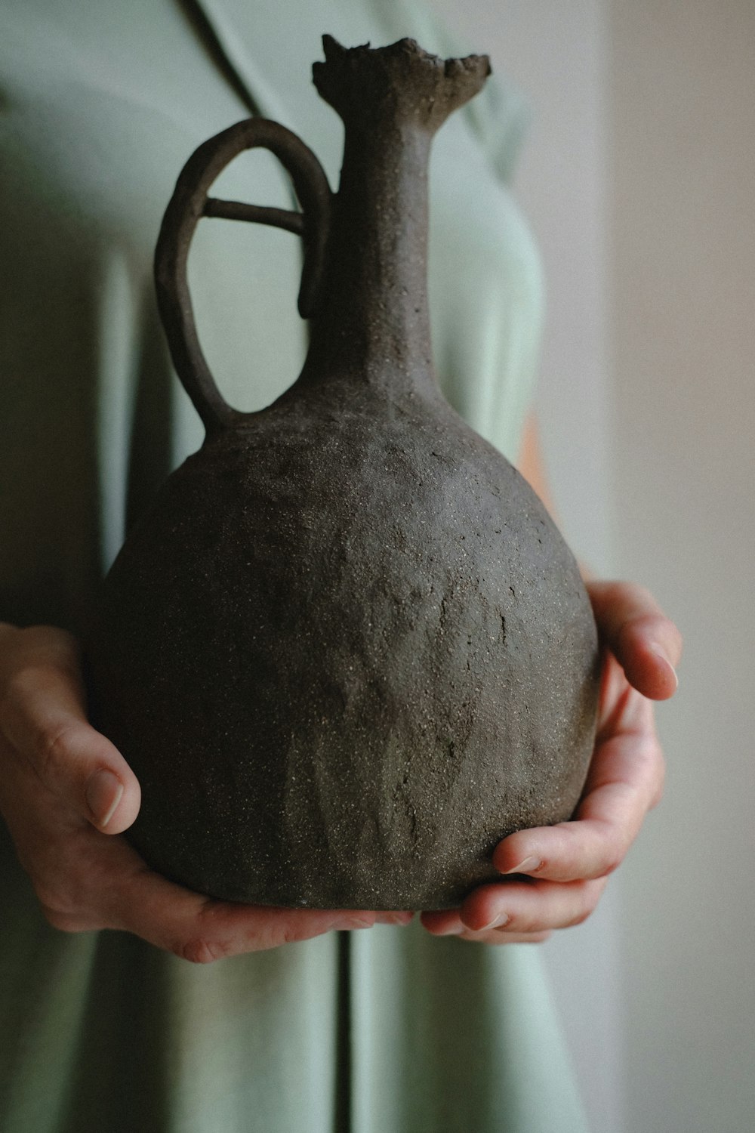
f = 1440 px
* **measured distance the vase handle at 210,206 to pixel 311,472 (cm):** 11
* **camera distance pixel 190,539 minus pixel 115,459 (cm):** -8
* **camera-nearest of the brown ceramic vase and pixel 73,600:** brown ceramic vase
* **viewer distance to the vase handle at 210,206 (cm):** 49
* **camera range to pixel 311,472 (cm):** 46
